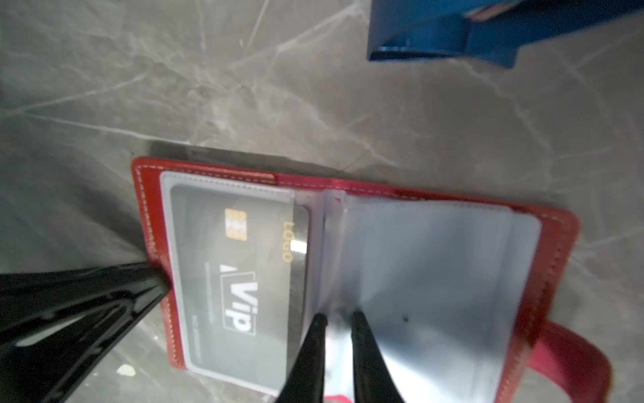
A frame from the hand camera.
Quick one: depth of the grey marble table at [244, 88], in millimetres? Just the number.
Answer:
81
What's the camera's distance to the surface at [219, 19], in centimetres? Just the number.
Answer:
7.7
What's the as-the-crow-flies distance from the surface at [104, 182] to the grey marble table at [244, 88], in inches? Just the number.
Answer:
3.1
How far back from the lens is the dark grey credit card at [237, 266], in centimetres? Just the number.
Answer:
9.6
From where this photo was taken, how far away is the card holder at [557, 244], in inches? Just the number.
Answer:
3.0
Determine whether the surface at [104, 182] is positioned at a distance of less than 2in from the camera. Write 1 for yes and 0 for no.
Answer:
0
